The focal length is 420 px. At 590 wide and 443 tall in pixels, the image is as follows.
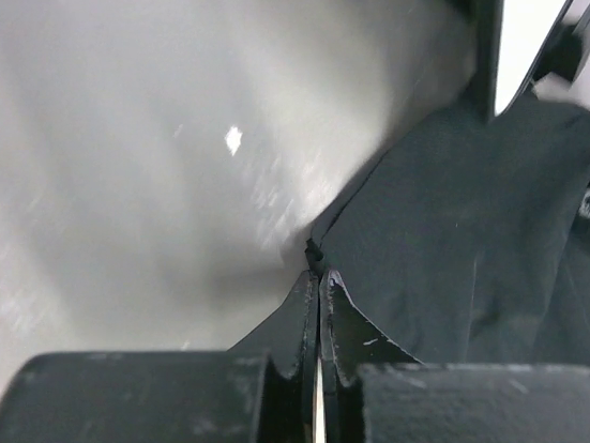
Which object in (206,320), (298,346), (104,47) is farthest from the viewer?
(206,320)

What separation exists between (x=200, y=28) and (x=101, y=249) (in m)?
0.07

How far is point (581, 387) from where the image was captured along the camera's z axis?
0.03 m

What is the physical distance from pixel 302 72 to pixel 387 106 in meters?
0.04

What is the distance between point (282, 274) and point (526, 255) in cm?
10.7

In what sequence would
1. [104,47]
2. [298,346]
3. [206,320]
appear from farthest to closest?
1. [206,320]
2. [104,47]
3. [298,346]

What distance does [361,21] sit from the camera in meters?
0.15

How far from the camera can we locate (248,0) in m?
0.13

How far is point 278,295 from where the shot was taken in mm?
149

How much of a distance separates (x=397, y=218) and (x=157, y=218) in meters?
0.08

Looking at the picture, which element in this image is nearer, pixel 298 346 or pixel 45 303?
pixel 298 346

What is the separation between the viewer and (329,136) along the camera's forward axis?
14.8 cm

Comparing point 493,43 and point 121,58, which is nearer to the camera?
point 493,43

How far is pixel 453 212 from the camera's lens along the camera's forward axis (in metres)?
0.16

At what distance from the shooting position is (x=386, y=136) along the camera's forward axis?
0.16 meters

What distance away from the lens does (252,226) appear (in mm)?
142

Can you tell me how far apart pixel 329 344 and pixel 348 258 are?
70 millimetres

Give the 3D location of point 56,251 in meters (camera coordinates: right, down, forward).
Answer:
(-0.068, 0.009, 0.122)

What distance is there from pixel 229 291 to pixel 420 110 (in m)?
0.10

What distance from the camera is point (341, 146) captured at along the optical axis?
150 mm

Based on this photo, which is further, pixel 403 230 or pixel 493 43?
pixel 403 230

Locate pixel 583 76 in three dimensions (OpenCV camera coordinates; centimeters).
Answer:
(13.7, -6.9, 19.1)

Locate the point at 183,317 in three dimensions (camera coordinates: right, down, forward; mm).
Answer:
(-36, 31, 138)
